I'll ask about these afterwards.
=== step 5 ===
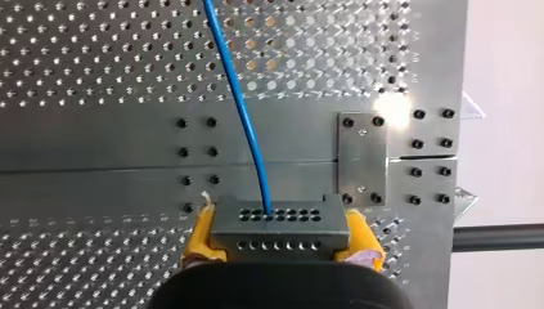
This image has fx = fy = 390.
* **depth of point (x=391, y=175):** 0.407 metres
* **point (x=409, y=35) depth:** 0.384 metres
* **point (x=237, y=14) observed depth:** 0.381 metres
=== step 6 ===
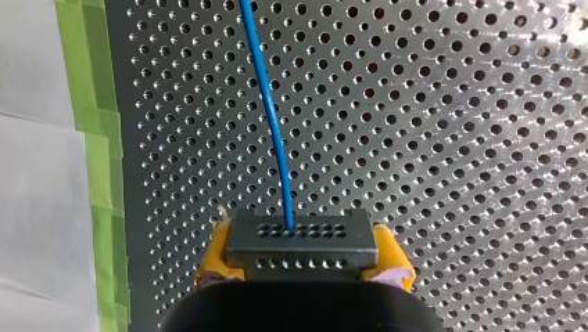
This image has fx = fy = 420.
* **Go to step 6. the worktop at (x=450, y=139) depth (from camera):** 0.341 metres
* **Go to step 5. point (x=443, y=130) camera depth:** 0.399 metres
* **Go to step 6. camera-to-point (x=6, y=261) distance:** 0.533 metres
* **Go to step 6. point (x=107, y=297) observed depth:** 0.496 metres
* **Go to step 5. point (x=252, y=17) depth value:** 0.381 metres
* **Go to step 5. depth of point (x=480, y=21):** 0.401 metres
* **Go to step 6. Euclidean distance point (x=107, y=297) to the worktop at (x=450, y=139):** 0.420 metres
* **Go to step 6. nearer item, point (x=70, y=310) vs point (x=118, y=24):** point (x=118, y=24)
